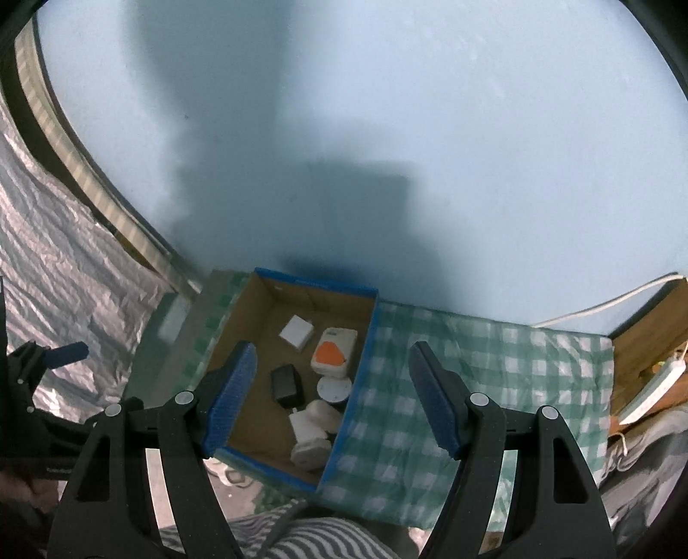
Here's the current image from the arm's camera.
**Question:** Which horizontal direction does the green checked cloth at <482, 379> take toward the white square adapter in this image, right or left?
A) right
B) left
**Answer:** B

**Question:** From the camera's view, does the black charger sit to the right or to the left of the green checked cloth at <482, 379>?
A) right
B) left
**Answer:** B

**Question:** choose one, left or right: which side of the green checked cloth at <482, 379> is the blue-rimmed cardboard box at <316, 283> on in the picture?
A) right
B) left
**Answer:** B

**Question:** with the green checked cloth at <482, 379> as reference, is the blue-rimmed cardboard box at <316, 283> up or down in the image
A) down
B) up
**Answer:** B

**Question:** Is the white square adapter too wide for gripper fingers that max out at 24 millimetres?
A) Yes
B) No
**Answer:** A

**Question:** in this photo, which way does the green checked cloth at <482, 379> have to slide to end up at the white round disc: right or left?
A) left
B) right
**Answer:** A

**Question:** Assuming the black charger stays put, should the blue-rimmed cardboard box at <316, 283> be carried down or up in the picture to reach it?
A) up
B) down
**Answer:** B

